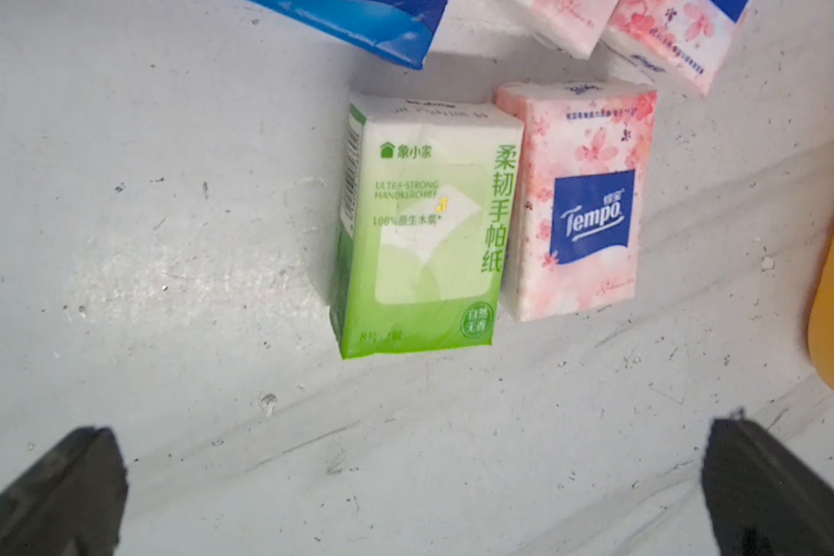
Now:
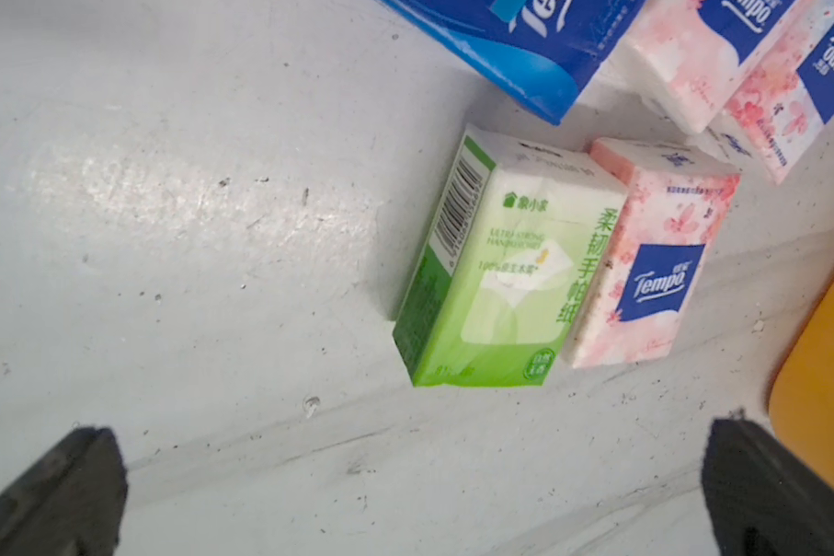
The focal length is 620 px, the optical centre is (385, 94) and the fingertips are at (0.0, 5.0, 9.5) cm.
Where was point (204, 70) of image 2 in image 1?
[73, 84]
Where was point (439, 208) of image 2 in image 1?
[343, 181]
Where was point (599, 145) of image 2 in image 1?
[502, 92]
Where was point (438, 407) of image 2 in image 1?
[409, 392]
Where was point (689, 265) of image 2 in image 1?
[622, 194]
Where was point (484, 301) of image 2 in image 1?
[390, 258]
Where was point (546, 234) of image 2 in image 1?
[439, 180]
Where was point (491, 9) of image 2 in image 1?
out of view
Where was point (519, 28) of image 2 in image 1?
out of view
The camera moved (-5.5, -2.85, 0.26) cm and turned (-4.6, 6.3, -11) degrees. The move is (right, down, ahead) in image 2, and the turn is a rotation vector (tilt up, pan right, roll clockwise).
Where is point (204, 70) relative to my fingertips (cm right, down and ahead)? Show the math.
Same point in image 1: (73, 84)
Lens distortion: small
Without the rotation = (73, 84) rotated by (4.6, -6.3, 11) degrees = (-7, -39)
Shift in x = -7 - 204 = -211 px
Pixels from centre = -7 - 385 = -392 px
Depth = (focal length * move right - pixels from centre * move ahead) / shift = (620 * (-5.5) - (-392) * 0.26) / (-211) = (-3410 - (-101.92)) / (-211) = -3308.08 / (-211) = 15.7 cm
Right of the camera = (x - centre x) * depth / focal length = (204 - 385) * 15.7 / 620 = -4.6 cm
Down from the camera = (y - centre y) * depth / focal length = (70 - 94) * 15.7 / 620 = -0.6 cm
Offset = (right, down, depth) - fingertips = (-4.6, -0.6, 15.7) - (0.0, 5.0, 9.5) = (-4.6, -5.6, 6.2) cm
Would closing now pinch that exact spot? no
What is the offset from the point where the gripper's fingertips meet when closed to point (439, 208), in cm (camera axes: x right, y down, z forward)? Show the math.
Same point in image 1: (343, 181)
Lens distortion: small
Without the rotation = (343, 181) rotated by (4.6, -6.3, 11) degrees = (263, 116)
Shift in x = 263 - 439 = -176 px
Pixels from centre = 263 - 385 = -122 px
Depth = (focal length * move right - pixels from centre * move ahead) / shift = (620 * (-5.5) - (-122) * 0.26) / (-176) = (-3410 - (-31.72)) / (-176) = -3378.28 / (-176) = 19.2 cm
Right of the camera ≈ 1.7 cm
Down from the camera ≈ 3.3 cm
Offset = (right, down, depth) - fingertips = (1.7, 3.3, 19.2) - (0.0, 5.0, 9.5) = (1.7, -1.7, 9.7) cm
Would closing now pinch that exact spot? no
